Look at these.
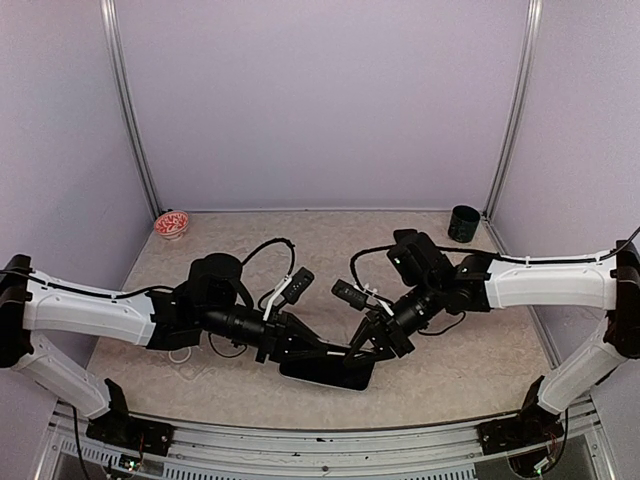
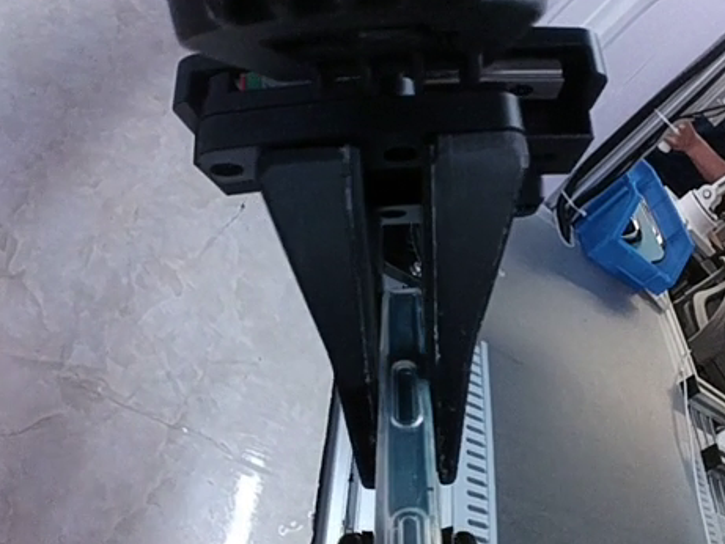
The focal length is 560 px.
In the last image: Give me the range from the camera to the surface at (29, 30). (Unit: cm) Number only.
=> 38.1
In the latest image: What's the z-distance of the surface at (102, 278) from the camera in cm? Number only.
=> 30.2
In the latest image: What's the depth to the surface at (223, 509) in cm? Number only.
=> 26.1
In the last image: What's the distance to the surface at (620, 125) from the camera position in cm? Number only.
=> 65.8
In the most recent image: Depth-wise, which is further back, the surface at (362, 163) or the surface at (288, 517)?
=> surface at (288, 517)
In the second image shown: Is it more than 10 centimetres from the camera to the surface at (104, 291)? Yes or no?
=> Yes.
